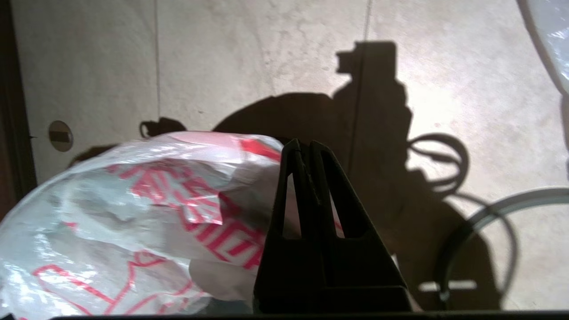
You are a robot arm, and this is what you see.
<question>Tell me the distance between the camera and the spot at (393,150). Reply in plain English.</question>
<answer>From where the picture was taken, the spot at (393,150) is about 0.365 meters away.</answer>
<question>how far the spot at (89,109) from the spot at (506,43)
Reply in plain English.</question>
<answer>The straight-line distance between the spot at (89,109) and the spot at (506,43) is 0.597 meters.</answer>
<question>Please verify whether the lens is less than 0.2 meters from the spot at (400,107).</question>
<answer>No</answer>
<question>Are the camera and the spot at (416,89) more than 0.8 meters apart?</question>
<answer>No</answer>
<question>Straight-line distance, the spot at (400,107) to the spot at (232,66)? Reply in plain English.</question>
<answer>Going straight from the spot at (400,107) to the spot at (232,66) covers 0.224 meters.</answer>
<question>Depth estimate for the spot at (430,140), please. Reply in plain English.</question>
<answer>The spot at (430,140) lies at roughly 0.351 meters from the camera.</answer>
